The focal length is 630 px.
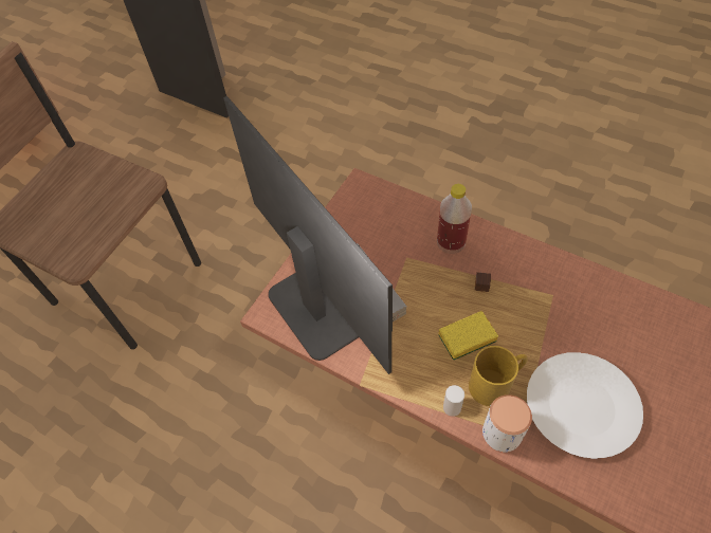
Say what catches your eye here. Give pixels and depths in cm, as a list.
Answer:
- sponge [468, 335]: 131.9 cm
- monitor [315, 259]: 119.2 cm
- block [482, 281]: 138.3 cm
- bottle [454, 220]: 135.8 cm

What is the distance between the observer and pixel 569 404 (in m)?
1.254

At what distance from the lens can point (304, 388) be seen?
201.8 centimetres

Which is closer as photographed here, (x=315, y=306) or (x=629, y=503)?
(x=629, y=503)

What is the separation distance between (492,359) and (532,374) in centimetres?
9.1

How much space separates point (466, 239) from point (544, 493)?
844mm

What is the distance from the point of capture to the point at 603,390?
1266 millimetres

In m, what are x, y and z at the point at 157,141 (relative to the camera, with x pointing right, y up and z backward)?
(-0.854, 0.540, -2.663)

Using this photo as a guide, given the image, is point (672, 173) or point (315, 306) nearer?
point (315, 306)

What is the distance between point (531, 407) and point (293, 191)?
62.1 centimetres

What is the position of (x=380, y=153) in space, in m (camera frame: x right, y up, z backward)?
(0.099, 0.456, -2.555)

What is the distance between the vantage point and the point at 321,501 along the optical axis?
5.990 feet

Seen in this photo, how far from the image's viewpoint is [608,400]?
1255 millimetres

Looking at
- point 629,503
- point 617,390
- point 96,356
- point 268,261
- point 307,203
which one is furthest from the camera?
point 268,261

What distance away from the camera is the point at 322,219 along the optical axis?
3.352 ft

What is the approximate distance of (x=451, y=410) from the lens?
48.41 inches

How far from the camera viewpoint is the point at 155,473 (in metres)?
1.889

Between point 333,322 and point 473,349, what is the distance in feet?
0.983
